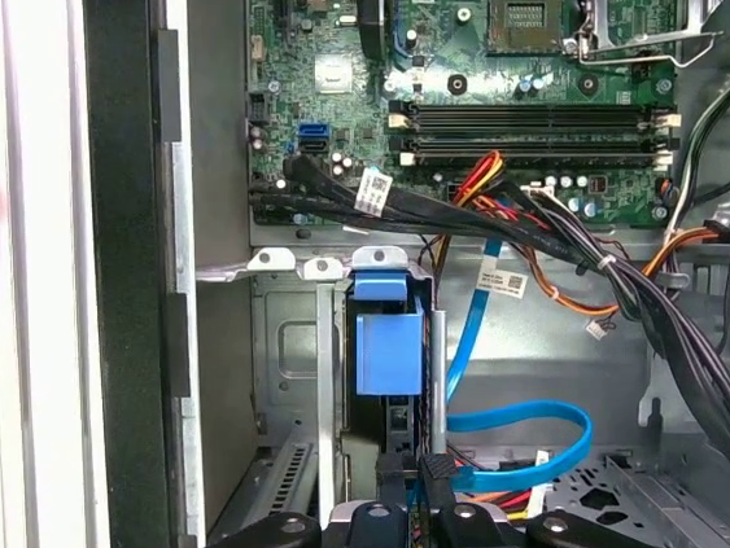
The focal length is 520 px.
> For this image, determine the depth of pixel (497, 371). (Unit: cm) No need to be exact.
Maybe 32 cm.
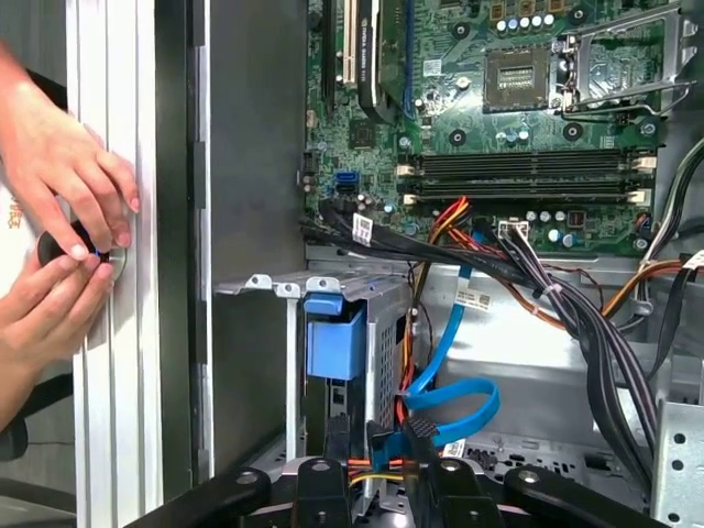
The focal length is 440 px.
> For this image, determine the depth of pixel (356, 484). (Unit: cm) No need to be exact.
Maybe 21 cm.
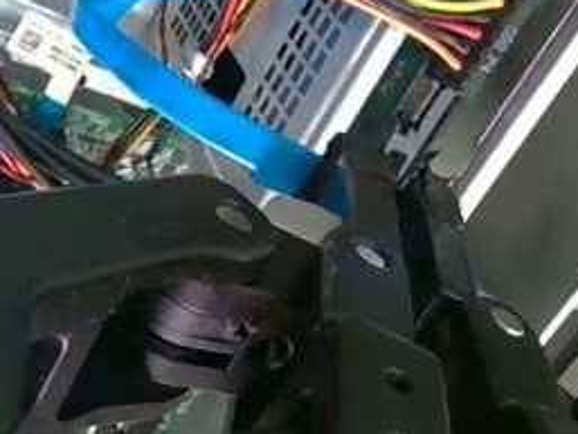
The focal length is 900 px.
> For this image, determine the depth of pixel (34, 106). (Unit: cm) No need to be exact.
Maybe 27 cm.
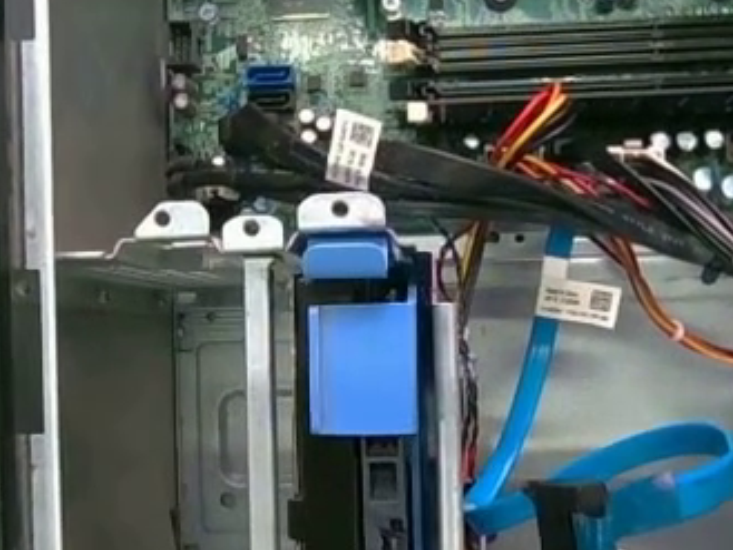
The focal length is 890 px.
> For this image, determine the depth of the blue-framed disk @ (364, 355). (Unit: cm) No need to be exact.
Maybe 17 cm.
